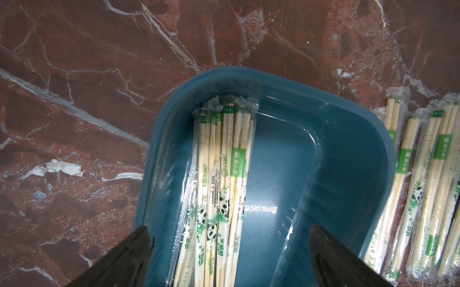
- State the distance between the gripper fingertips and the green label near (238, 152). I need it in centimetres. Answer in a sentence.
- Measured at the fingertips, my distance to the green label near (238, 152) is 6.7 centimetres.
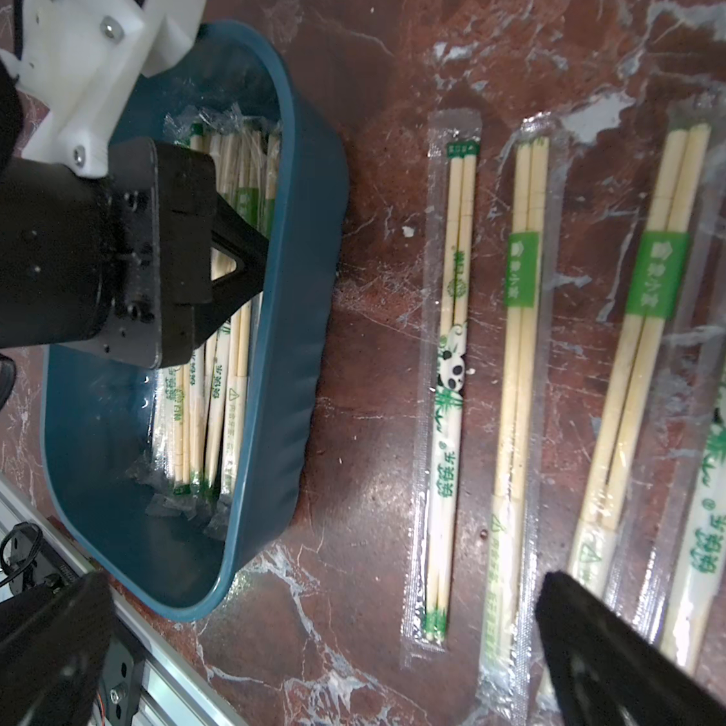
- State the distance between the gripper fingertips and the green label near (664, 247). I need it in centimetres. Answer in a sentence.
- Measured at the fingertips, my distance to the green label near (664, 247) is 14.6 centimetres.
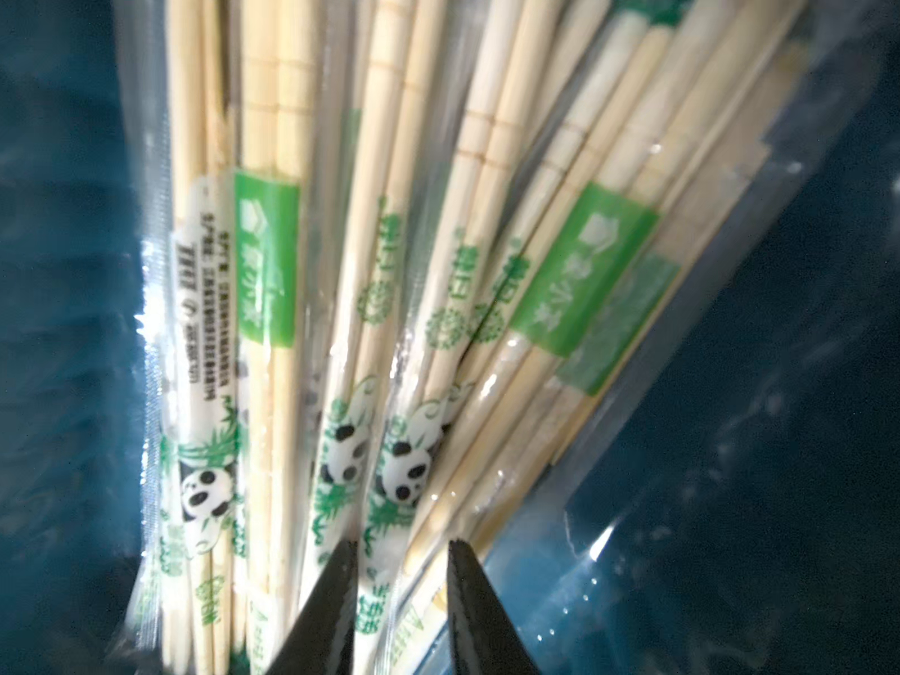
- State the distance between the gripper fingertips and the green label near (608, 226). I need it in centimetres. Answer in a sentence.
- Measured at the fingertips, my distance to the green label near (608, 226) is 8.3 centimetres.
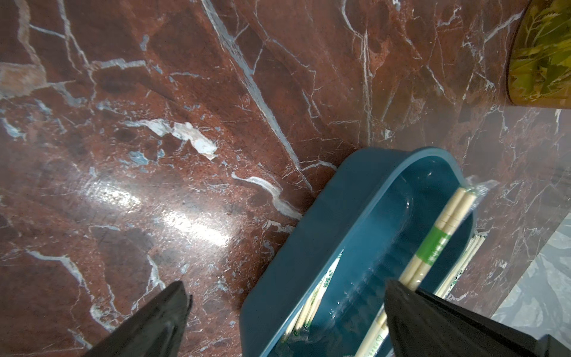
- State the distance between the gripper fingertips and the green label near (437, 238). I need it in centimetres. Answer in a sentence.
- Measured at the fingertips, my distance to the green label near (437, 238) is 11.2 centimetres.
